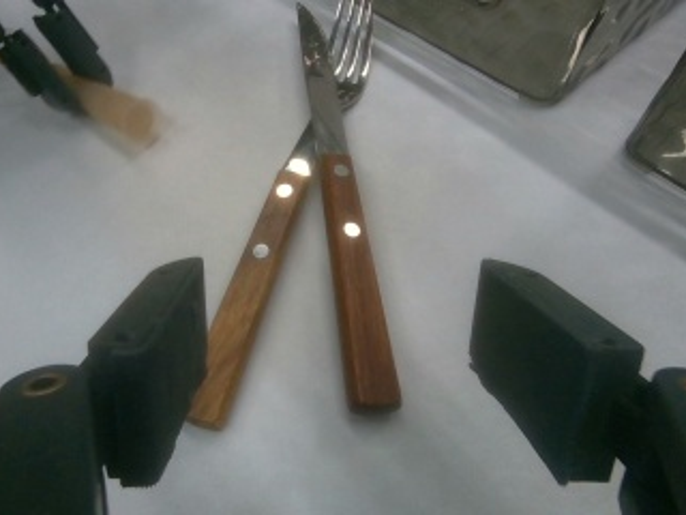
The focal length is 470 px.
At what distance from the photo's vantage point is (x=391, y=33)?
0.236 metres

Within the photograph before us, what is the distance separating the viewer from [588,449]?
0.237ft

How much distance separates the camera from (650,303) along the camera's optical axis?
0.161 m

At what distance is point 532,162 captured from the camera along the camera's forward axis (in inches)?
7.58

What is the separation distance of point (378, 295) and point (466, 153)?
79 mm

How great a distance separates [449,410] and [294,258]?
0.075 meters

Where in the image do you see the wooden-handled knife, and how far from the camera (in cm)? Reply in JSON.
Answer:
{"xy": [354, 267], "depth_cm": 15.9}

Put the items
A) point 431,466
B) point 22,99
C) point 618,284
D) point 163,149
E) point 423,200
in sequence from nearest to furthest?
point 431,466, point 618,284, point 423,200, point 163,149, point 22,99

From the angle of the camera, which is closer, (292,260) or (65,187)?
(292,260)

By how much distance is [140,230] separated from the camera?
18.5 cm

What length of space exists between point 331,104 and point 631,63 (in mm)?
132

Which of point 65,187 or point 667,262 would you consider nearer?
point 667,262

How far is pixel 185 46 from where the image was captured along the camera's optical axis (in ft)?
0.801

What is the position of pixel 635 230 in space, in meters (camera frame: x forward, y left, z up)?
(0.175, -0.103, 0.009)

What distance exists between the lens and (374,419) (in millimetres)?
146

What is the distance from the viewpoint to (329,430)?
145mm

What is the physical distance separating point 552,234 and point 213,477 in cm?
14.2

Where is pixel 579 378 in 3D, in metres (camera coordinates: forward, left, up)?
(0.070, -0.034, -0.017)
